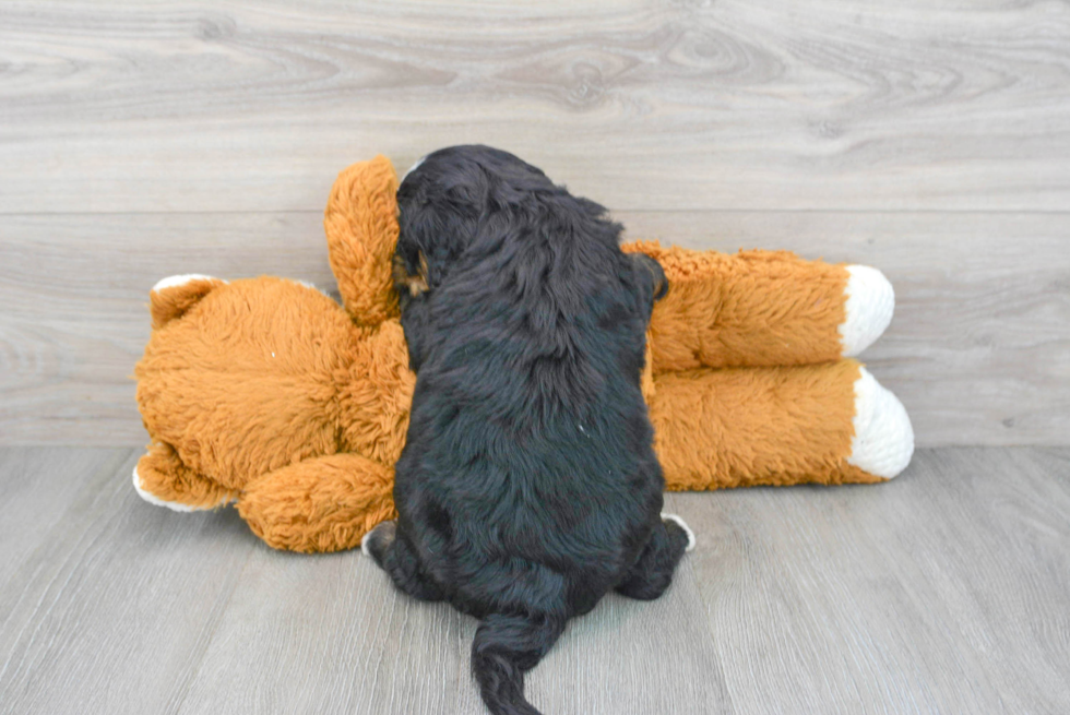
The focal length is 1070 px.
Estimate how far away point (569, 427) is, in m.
0.655
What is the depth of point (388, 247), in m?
0.744
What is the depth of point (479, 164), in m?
0.694
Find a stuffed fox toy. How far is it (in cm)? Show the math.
Position in the image: (352, 380)
Edges: (139, 391), (887, 391)
Size in pixels = 887 - 139 = 748 px
Physical size ~ 54.0 cm
Distance from the camera = focal length * physical size / size in pixels = 1070 * 54.0 / 748 = 77.2 cm
